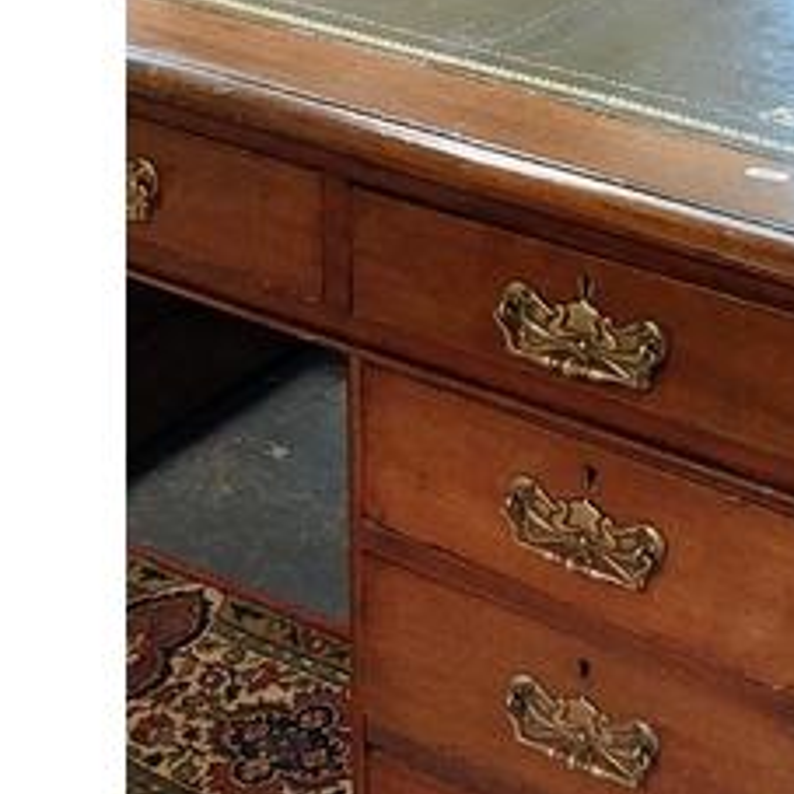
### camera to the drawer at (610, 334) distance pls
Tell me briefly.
Estimated at 7 feet.

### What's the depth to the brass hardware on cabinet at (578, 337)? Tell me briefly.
7 feet from the camera.

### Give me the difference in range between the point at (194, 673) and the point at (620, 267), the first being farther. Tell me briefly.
That's about 3 feet.

